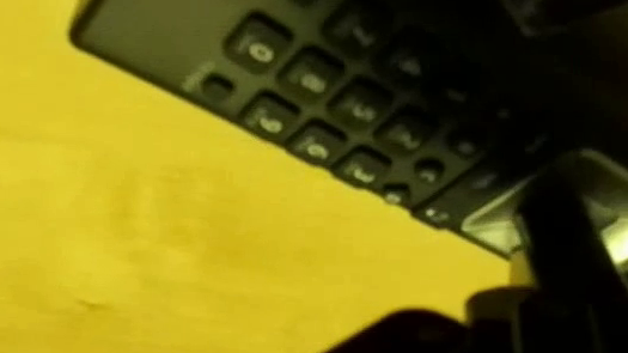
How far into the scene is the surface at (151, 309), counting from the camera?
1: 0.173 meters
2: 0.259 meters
2
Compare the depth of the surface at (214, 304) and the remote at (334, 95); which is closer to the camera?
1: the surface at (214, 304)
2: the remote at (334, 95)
2
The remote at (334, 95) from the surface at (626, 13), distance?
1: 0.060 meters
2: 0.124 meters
1
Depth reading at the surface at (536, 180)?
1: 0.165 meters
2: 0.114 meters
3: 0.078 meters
1
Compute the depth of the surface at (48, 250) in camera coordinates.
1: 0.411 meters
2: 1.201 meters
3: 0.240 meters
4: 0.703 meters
3
